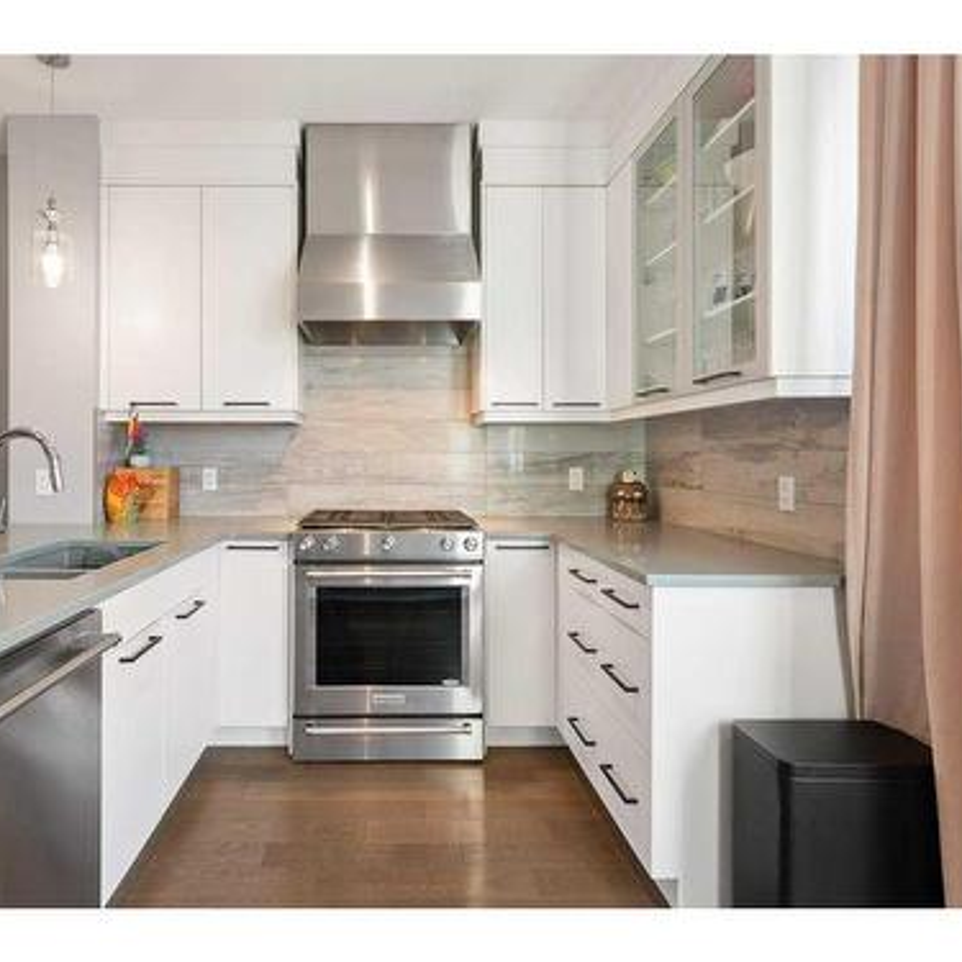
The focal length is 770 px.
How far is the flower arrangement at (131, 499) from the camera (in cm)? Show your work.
Opposite edges: (128, 467), (128, 523)
Actual size ≈ 23.3 cm
Size in pixels = 523 - 467 = 56 px
Distance = focal length * actual size / size in pixels = 770 * 23.3 / 56 = 320.4 cm
